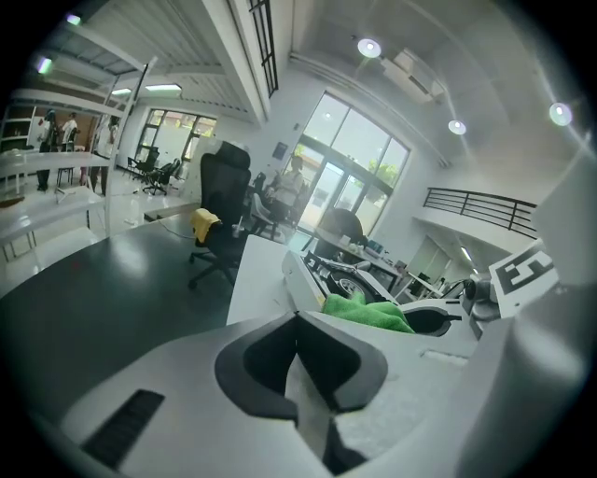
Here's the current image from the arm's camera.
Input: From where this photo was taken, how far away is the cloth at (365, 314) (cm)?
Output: The cloth at (365, 314) sits about 11.6 cm away.
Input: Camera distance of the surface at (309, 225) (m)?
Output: Estimated at 4.391 m.
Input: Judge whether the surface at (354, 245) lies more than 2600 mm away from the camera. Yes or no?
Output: No
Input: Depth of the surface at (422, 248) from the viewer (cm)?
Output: The surface at (422, 248) sits about 456.2 cm away.
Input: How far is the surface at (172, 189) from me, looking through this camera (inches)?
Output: Close to 121.3 in.
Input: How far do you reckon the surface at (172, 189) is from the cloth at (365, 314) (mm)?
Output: approx 4888 mm
